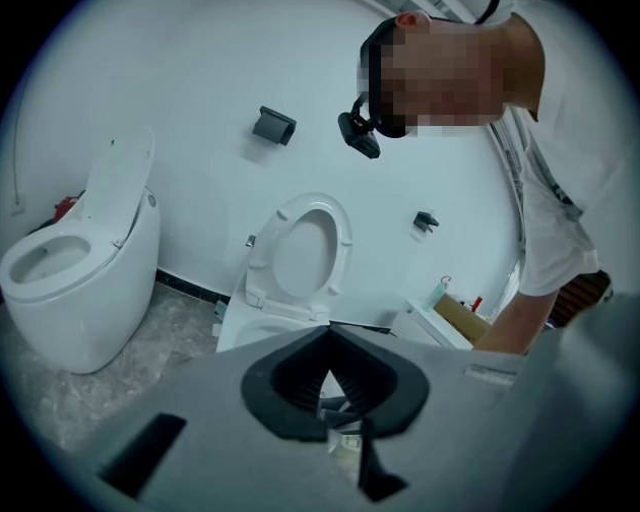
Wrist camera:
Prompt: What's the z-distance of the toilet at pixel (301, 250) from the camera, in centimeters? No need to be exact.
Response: Approx. 57 centimeters

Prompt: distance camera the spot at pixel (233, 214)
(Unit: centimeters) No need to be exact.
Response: Approx. 73 centimeters

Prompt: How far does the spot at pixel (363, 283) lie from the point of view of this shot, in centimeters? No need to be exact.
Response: Approx. 108 centimeters

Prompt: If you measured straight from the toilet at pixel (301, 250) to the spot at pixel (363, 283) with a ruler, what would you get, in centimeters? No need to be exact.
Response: Approx. 68 centimeters

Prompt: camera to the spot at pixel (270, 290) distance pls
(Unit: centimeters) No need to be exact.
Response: Approx. 50 centimeters

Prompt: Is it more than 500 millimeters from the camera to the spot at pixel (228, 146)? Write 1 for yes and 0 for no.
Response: 1

